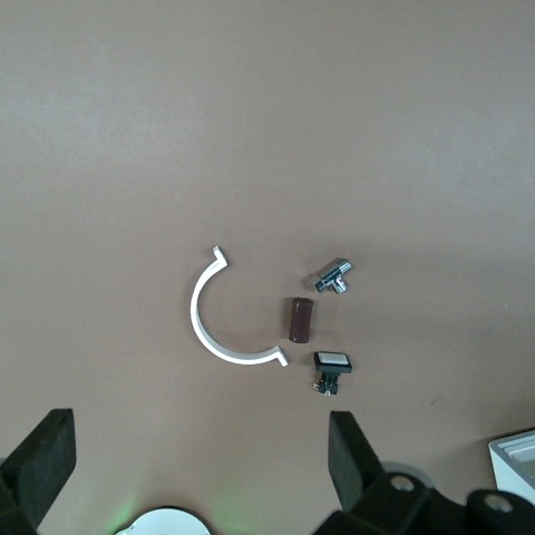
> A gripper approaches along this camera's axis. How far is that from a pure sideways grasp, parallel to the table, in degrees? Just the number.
77
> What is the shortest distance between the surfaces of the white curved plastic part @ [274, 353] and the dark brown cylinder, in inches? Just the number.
0.8
